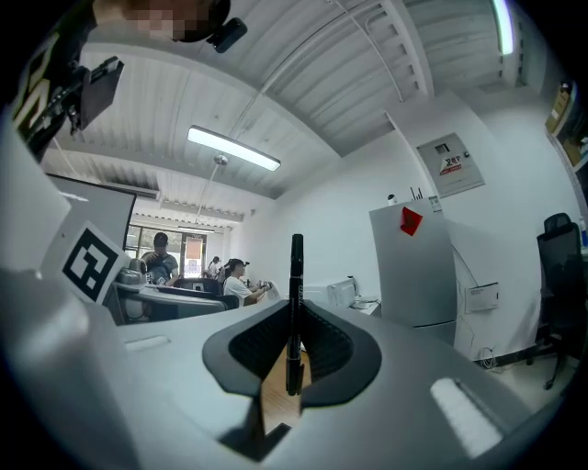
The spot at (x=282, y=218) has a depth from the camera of 2.648 meters.
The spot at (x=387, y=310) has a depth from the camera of 0.739 meters.
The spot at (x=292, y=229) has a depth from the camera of 2.394 meters.
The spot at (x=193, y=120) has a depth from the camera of 1.158 meters.
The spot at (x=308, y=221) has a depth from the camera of 2.142 meters.
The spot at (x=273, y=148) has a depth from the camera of 1.830 meters.
